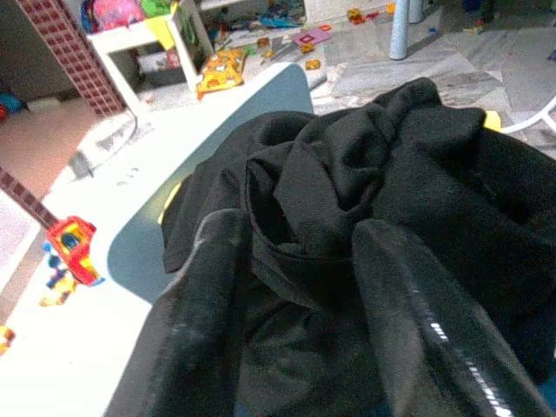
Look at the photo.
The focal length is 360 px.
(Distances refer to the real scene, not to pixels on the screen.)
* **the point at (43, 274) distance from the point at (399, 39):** 174.9 cm
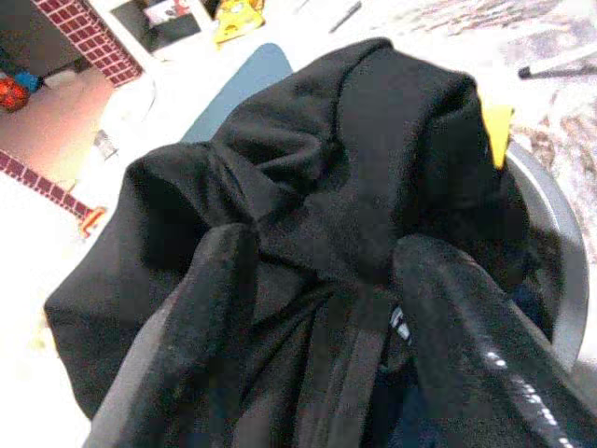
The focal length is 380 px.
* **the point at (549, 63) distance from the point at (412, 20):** 50.8 cm
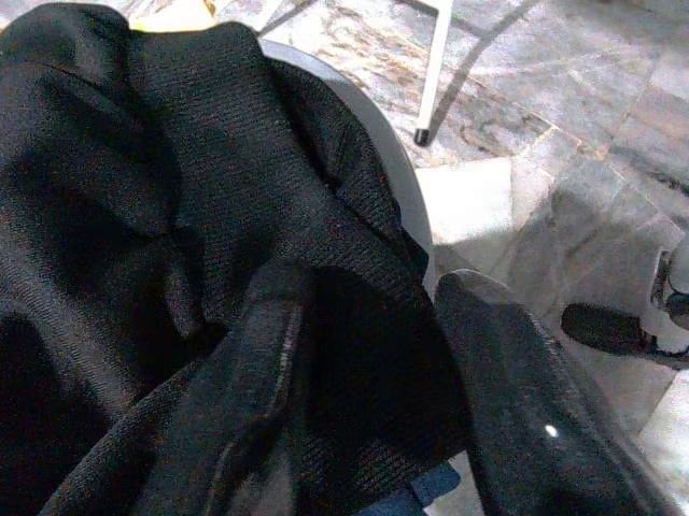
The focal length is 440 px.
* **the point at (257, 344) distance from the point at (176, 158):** 8.8 cm
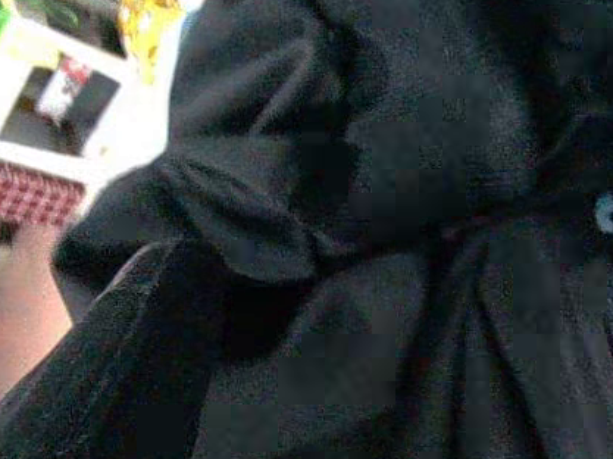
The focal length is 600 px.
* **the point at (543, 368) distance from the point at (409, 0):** 8.0 cm
